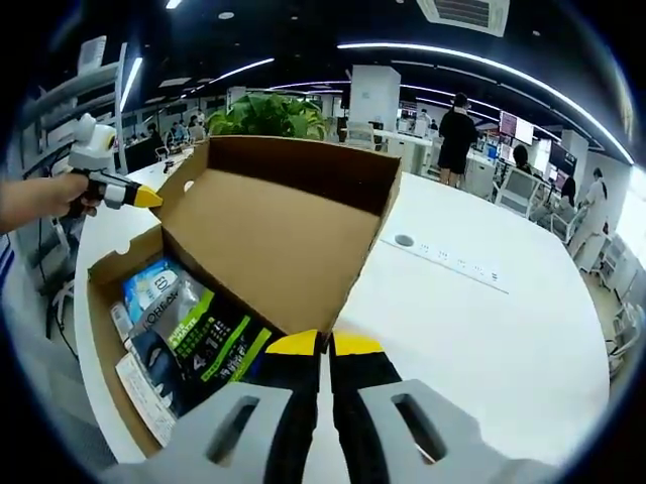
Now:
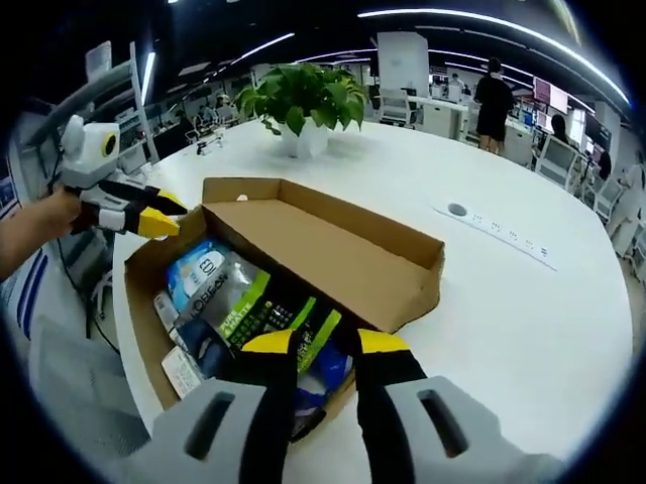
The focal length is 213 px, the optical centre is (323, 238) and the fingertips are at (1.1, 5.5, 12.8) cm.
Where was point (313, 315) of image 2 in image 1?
[247, 331]
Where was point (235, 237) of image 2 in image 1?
[187, 257]
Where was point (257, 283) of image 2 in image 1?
[203, 301]
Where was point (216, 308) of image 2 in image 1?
[167, 321]
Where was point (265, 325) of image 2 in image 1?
[207, 338]
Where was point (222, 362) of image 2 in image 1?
[170, 370]
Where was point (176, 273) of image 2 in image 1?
[132, 288]
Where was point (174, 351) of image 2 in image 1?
[126, 357]
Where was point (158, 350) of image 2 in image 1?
[113, 355]
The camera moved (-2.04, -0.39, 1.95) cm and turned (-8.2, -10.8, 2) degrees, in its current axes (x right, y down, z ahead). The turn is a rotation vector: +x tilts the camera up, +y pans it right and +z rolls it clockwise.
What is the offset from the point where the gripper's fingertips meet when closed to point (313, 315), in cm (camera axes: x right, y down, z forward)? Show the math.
In image 1: (247, 331)
Lens distortion: too large to triangulate
Estimated depth ≈ 15.2 cm
Right of the camera ≈ -0.8 cm
Down from the camera ≈ 5.8 cm
From the fingertips = (right, down, depth) - fingertips = (-0.8, 5.8, 15.2) - (1.1, 5.5, 12.8) = (-1.9, 0.3, 2.4) cm
If I closed now, would that point be between the fingertips? no
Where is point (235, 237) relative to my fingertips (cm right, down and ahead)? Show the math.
In image 1: (187, 257)
Lens distortion: too large to triangulate
Estimated depth ≈ 22.5 cm
Right of the camera ≈ -9.9 cm
Down from the camera ≈ -0.1 cm
From the fingertips = (right, down, depth) - fingertips = (-9.9, -0.1, 22.5) - (1.1, 5.5, 12.8) = (-11.0, -5.6, 9.7) cm
If I closed now, would that point be between the fingertips? no
